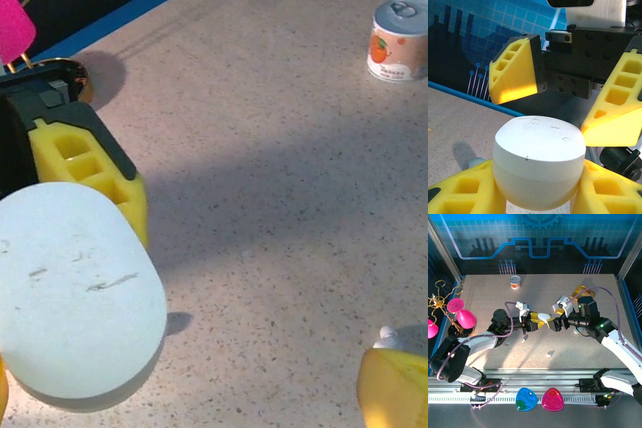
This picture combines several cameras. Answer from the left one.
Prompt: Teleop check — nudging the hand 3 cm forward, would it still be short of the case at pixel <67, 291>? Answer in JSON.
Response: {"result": false}

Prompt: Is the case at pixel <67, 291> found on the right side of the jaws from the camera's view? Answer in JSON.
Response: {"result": false}

